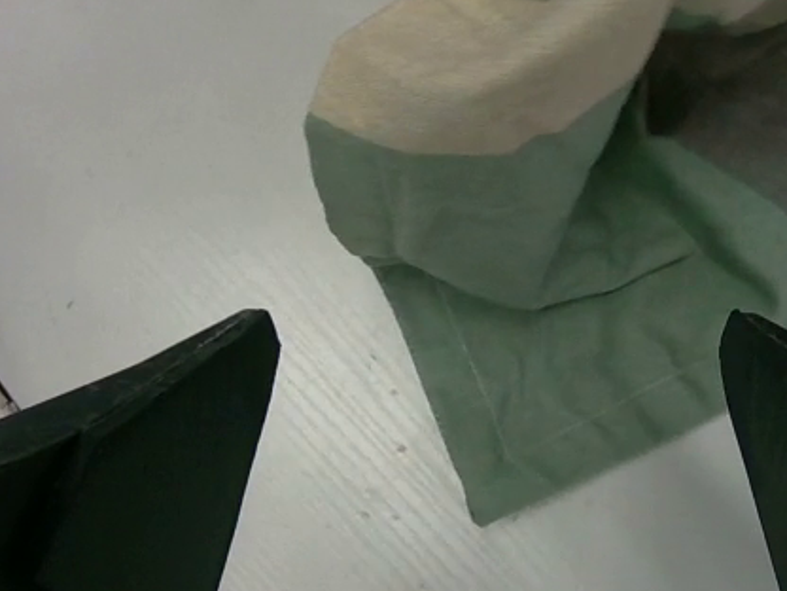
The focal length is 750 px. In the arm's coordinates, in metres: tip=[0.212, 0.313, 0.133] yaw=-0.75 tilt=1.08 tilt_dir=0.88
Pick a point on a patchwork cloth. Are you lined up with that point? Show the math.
Patchwork cloth: at (716, 216)
Where the gripper would land, going straight down: (535, 354)
Gap right in the picture ≈ 0.067 m
Gap up in the picture ≈ 0.050 m
Picture right, in the arm's axes = (cos(yaw), sin(yaw)) = (cos(-0.75), sin(-0.75)) = (0.732, -0.682)
Picture up, in the arm's axes = (-sin(yaw), cos(yaw)) = (0.682, 0.732)
Move = gap right × picture right + gap up × picture up = 0.067 × (0.732, -0.682) + 0.050 × (0.682, 0.732) = (0.083, -0.009) m
Target = tip + move = (0.212, 0.313) + (0.083, -0.009) = (0.295, 0.304) m
Length of the move = √(0.083² + (-0.009)²) = 0.083 m
Lined up (within 0.02 m)? 0.083 ≥ 0.02, so no
